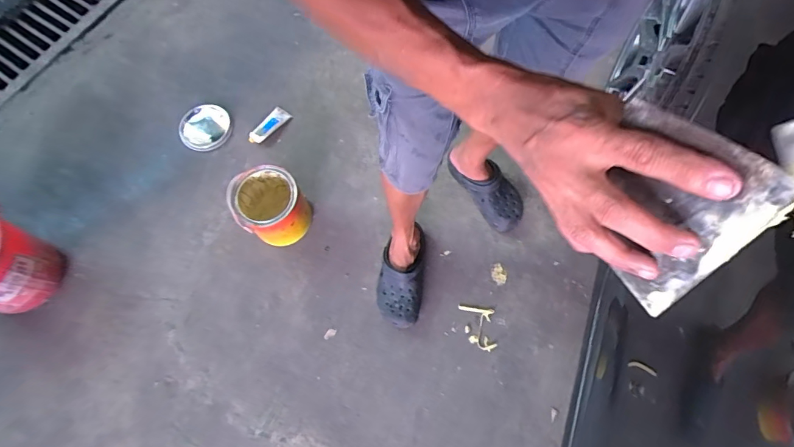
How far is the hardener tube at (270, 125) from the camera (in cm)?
128.6
